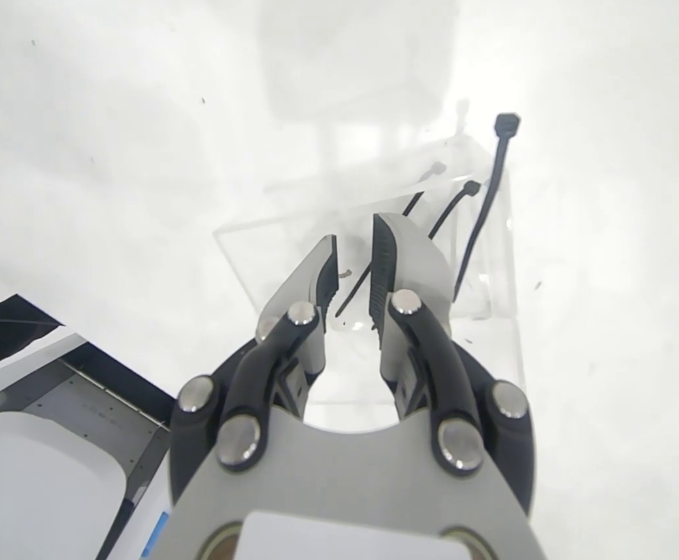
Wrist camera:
camera-to-surface at (x=632, y=400) minus camera-to-surface at (x=90, y=54)? A rough figure will do. Answer in a sentence.

The distance from the camera to the surface at (x=632, y=400) minus the distance to the surface at (x=90, y=54) comes out to 0.04 m.

So how far away from us is the surface at (x=387, y=167) in this picture? A rough figure will do. Answer in a sentence.

By my estimate, the surface at (x=387, y=167) is 0.11 m from the camera.

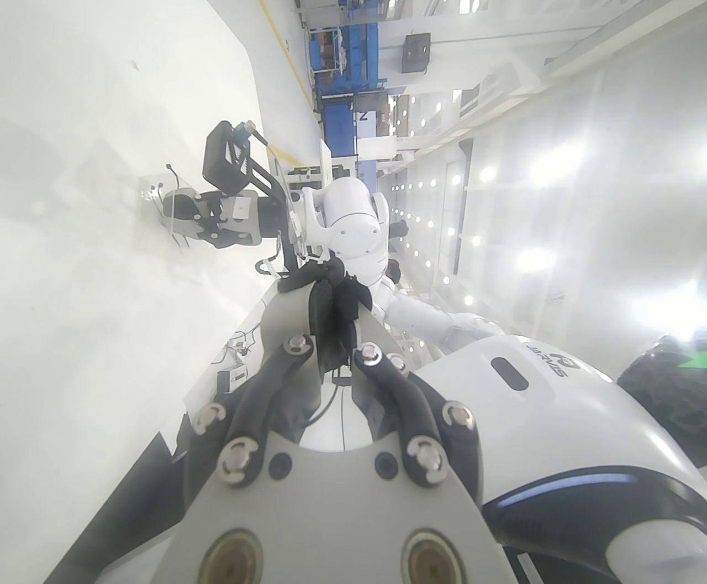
camera-to-surface at (x=585, y=319) minus camera-to-surface at (x=597, y=463)? A rough figure will do. Answer in a sentence.

The distance from the camera to the surface at (x=585, y=319) minus the distance to the surface at (x=597, y=463) comes out to 3.47 m.

So how far away from us is the surface at (x=265, y=453) in this picture? A rough figure will do. Answer in a sentence.

By my estimate, the surface at (x=265, y=453) is 0.06 m from the camera.

